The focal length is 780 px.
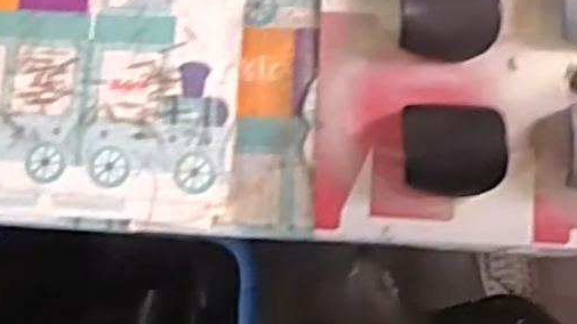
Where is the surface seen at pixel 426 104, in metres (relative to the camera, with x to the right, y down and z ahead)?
(0.128, -0.054, 0.721)

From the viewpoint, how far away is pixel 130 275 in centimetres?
134.3

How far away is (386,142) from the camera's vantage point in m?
0.742

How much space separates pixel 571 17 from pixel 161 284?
0.884 metres

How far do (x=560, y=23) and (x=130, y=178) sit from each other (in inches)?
17.11

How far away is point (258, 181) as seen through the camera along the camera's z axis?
2.497 ft

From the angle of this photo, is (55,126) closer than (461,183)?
No

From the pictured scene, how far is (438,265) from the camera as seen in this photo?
143.2 cm

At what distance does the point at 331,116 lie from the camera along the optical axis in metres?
0.747

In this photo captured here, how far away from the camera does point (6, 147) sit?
79.2 cm

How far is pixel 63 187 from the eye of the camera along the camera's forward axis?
78.4 centimetres

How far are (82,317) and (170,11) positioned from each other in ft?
2.309

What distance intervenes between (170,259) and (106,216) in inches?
23.49

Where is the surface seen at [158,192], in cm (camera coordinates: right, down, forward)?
(-12.5, 2.9, 76.6)

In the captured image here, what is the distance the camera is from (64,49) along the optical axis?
31.09 inches

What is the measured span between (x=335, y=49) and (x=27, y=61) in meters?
0.310

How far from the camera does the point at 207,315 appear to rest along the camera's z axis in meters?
1.375

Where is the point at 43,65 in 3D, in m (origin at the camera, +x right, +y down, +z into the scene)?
(-0.244, -0.097, 0.790)

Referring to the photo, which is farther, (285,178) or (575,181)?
(285,178)

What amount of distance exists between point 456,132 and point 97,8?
1.235 ft

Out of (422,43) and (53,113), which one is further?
(53,113)
